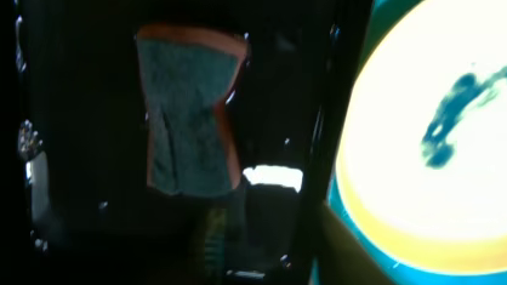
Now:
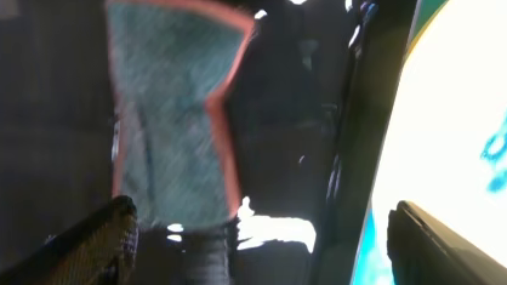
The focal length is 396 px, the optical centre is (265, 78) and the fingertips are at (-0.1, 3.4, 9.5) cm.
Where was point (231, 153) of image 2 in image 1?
[232, 141]
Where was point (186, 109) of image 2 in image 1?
[197, 116]
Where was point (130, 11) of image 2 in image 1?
[153, 47]
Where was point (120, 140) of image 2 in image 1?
[151, 135]
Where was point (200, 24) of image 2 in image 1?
[205, 56]
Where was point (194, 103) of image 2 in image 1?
[203, 110]
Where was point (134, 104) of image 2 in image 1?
[159, 111]
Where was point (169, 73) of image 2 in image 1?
[184, 91]
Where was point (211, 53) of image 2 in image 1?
[215, 75]
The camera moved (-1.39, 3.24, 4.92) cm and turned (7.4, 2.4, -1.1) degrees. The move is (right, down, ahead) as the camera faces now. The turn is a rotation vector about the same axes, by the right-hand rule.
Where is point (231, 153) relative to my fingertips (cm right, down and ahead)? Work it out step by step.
Same point in image 1: (232, 141)
Lens distortion: small
Corrected for the turn = (232, 141) rotated by (-7.4, -2.4, 1.1) degrees = (212, 194)
Shift in y = 194 - 153 = 41 px
Pixels from centre = 194 - 78 = 116 px
Depth = (focal length · move down - pixels from centre · move ahead) / shift = (396 · 3.24 - 116 · 4.92) / 41 = (1283.04 - 570.72) / 41 = 712.32 / 41 = 17.4 cm
Right of the camera = (x - centre x) · depth / focal length = (231 - 265) · 17.4 / 396 = -1.5 cm
Down from the camera = (y - centre y) · depth / focal length = (153 - 78) · 17.4 / 396 = 3.3 cm
From the fingertips = (right, down, depth) - fingertips = (-1.5, 3.3, 17.4) - (-0.1, 3.4, 9.5) = (-1.4, -0.1, 7.9) cm
If I closed now, would that point be between the fingertips? no
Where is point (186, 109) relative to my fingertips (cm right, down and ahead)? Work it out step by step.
Same point in image 1: (197, 116)
Lens distortion: small
Corrected for the turn = (197, 116) rotated by (-7.4, -2.4, 1.1) degrees = (177, 168)
Shift in y = 168 - 109 = 59 px
Pixels from centre = 168 - 78 = 90 px
Depth = (focal length · move down - pixels from centre · move ahead) / shift = (396 · 3.24 - 90 · 4.92) / 59 = (1283.04 - 442.8) / 59 = 840.24 / 59 = 14.2 cm
Right of the camera = (x - centre x) · depth / focal length = (186 - 265) · 14.2 / 396 = -2.8 cm
Down from the camera = (y - centre y) · depth / focal length = (109 - 78) · 14.2 / 396 = 1.1 cm
From the fingertips = (right, down, depth) - fingertips = (-2.8, 1.1, 14.2) - (-0.1, 3.4, 9.5) = (-2.7, -2.3, 4.7) cm
If I closed now, would that point be between the fingertips? no
